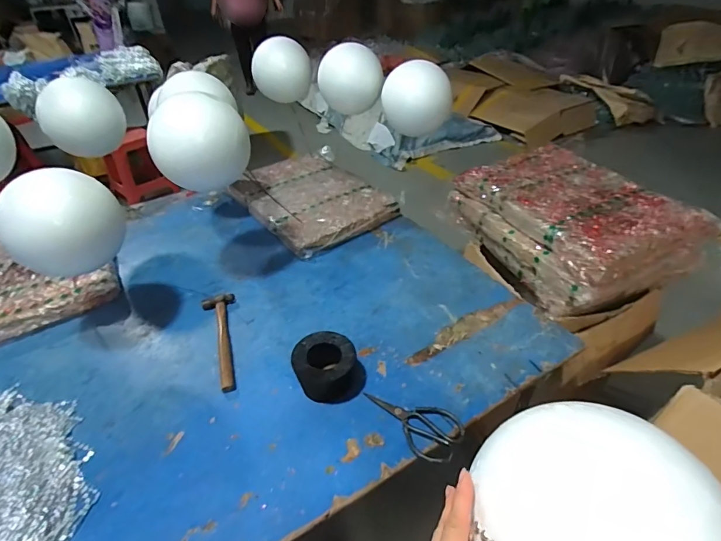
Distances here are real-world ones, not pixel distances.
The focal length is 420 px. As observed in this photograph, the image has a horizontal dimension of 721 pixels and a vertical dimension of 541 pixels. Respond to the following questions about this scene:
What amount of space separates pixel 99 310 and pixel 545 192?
1.182 m

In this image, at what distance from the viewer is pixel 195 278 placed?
1.100 m

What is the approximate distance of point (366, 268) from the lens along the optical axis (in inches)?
43.43

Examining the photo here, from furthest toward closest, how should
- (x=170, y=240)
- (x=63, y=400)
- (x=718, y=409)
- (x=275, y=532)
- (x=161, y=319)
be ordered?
(x=170, y=240), (x=161, y=319), (x=63, y=400), (x=718, y=409), (x=275, y=532)

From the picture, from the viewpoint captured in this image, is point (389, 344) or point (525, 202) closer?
point (389, 344)

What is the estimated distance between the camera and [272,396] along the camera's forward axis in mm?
797

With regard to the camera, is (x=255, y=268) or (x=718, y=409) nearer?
(x=718, y=409)

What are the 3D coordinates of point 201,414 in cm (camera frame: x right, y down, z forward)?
(-29.5, 26.8, 77.7)

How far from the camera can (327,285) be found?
3.482 ft

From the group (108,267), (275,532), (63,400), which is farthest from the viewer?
(108,267)

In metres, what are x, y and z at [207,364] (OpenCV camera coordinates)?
(-0.314, 0.193, 0.861)

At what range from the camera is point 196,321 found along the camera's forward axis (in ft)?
3.204

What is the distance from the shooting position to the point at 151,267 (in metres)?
1.159

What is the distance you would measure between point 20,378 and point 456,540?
975 mm

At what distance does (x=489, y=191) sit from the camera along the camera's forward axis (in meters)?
1.165

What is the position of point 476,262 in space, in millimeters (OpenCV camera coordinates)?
(316, -22, 1152)

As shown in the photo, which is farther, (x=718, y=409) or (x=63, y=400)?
(x=63, y=400)

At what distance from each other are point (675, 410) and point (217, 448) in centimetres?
80.8

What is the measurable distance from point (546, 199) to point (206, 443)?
0.961 meters

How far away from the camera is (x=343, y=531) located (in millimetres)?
1078

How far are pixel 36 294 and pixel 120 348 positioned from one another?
1.018 ft

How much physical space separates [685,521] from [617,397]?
129.9 cm

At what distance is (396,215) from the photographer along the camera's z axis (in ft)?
4.319
